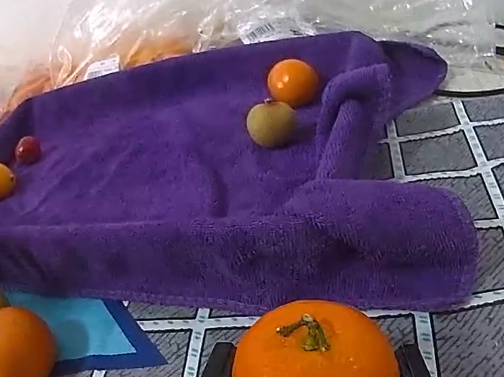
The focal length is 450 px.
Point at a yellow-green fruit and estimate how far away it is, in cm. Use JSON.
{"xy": [272, 119], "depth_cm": 23.7}
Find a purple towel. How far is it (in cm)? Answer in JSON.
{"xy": [152, 198], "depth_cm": 23.7}
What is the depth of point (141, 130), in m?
0.308
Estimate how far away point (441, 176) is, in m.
0.211
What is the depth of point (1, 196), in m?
0.277
